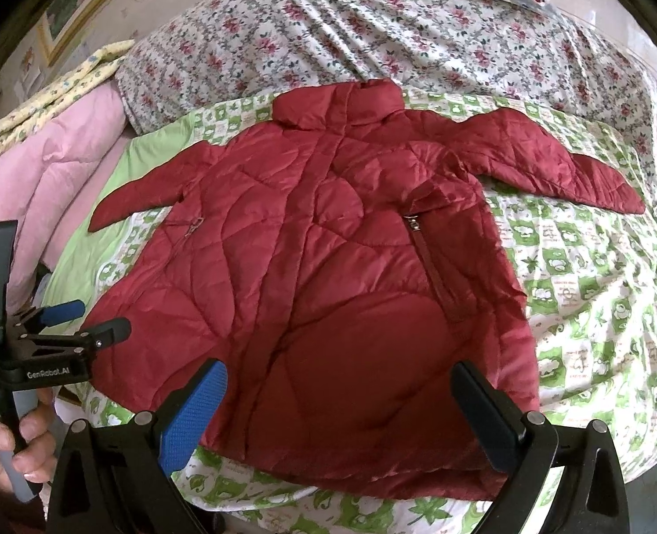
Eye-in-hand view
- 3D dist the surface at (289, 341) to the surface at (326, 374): 2.5 inches.
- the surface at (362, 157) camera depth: 14.3 inches.
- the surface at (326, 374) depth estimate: 7.2 inches.
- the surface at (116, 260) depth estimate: 16.4 inches.
